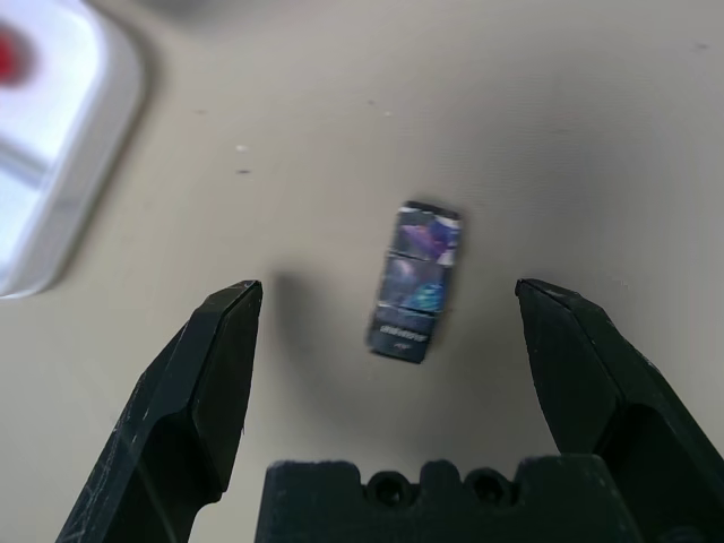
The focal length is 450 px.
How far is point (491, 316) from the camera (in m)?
0.13
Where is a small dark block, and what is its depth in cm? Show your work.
Pixel: (415, 283)
Opposite edges: (397, 358), (435, 204)
Apparent size = √((435 − 397)² + (358 − 204)²) = 159 px
True size ≈ 4.2 cm
Distance = focal length × true size / apparent size = 450 × 4.2 / 159 = 11.9 cm
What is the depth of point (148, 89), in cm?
12.4
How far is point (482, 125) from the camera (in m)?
0.12
